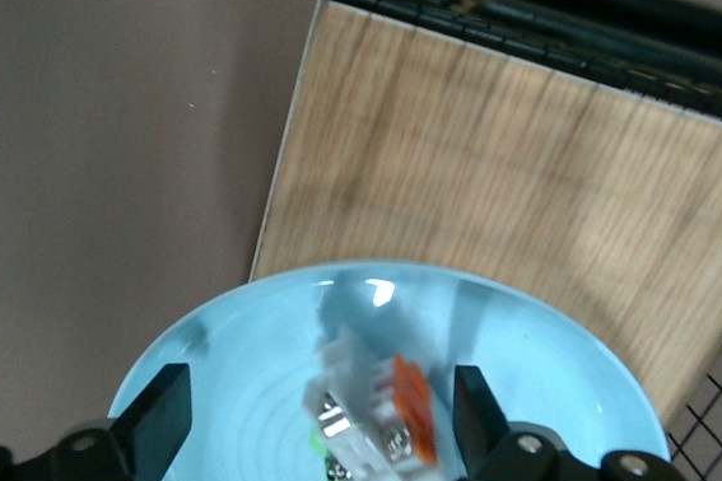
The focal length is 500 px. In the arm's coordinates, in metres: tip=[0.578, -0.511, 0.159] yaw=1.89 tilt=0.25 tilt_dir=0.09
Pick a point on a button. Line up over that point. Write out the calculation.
Button: at (367, 429)
Where the gripper would land: (321, 396)
Error right in the image ≈ 0.015 m
Error up in the image ≈ 0.005 m, after correcting for the viewing angle (in raw pixels, the point is below the landing spot)
Image right, in the arm's axes = (cos(yaw), sin(yaw)) = (cos(1.89), sin(1.89)) = (-0.314, 0.949)
Image up, in the arm's axes = (-sin(yaw), cos(yaw)) = (-0.949, -0.314)
Move = error right × image right + error up × image up = 0.015 × (-0.314, 0.949) + 0.005 × (-0.949, -0.314) = (-0.009, 0.013) m
Goal = tip + move = (0.578, -0.511) + (-0.009, 0.013) = (0.569, -0.498) m
Distance to move = √((-0.009)² + 0.013²) = 0.016 m
Already lined up (within 0.02 m)? 0.016 < 0.02, so yes
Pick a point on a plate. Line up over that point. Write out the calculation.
Plate: at (234, 345)
Where the gripper would land: (321, 396)
Error right in the image ≈ -0.029 m
Error up in the image ≈ 0.019 m
Image right, in the arm's axes = (cos(yaw), sin(yaw)) = (cos(1.89), sin(1.89)) = (-0.314, 0.949)
Image up, in the arm's axes = (-sin(yaw), cos(yaw)) = (-0.949, -0.314)
Move = error right × image right + error up × image up = -0.029 × (-0.314, 0.949) + 0.019 × (-0.949, -0.314) = (-0.009, -0.033) m
Goal = tip + move = (0.578, -0.511) + (-0.009, -0.033) = (0.569, -0.544) m
Distance to move = √((-0.009)² + (-0.033)²) = 0.034 m
Already lined up (within 0.02 m)? 0.034 ≥ 0.02, so no
